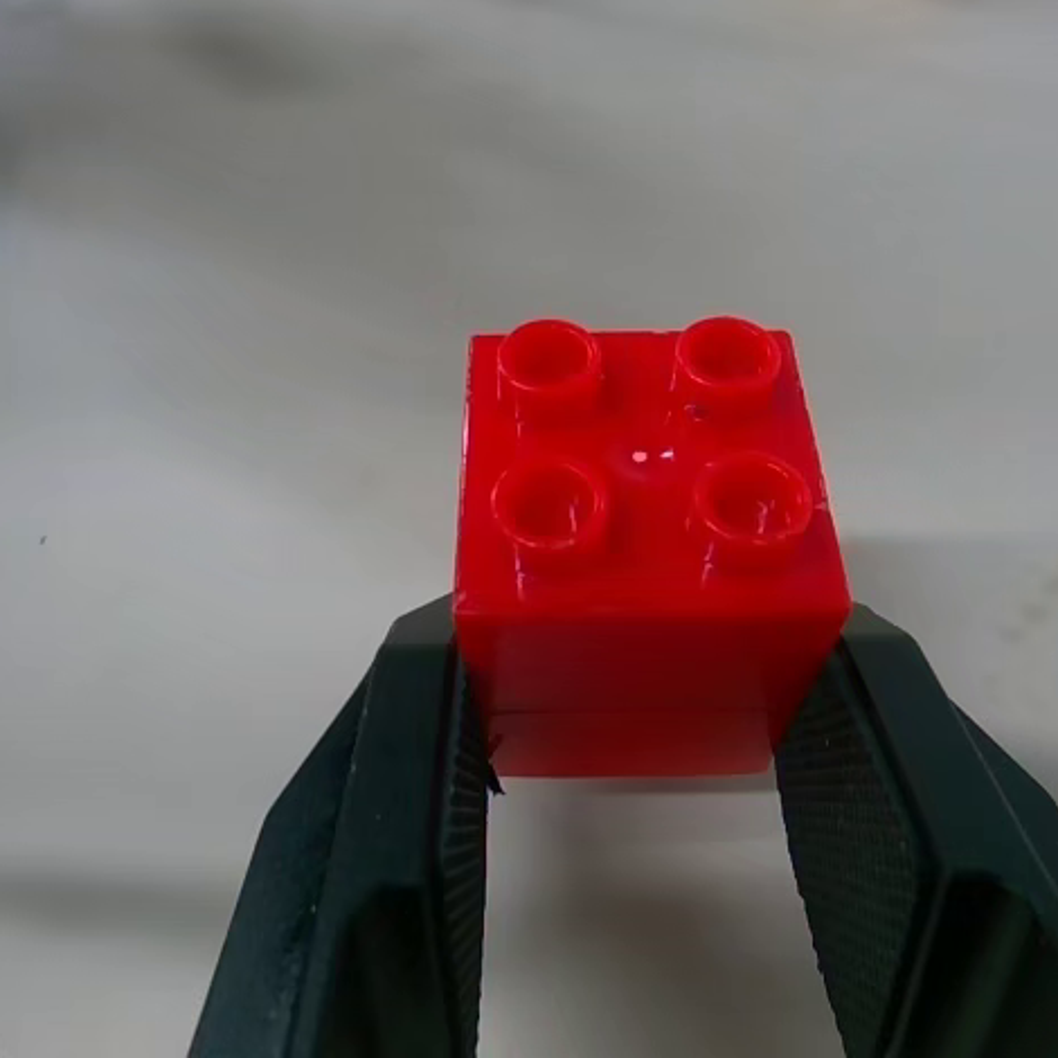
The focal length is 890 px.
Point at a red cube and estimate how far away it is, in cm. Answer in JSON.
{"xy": [653, 602], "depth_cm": 7.1}
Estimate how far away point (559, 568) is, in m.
0.072
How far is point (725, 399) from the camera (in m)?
0.080
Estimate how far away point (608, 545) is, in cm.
7.4
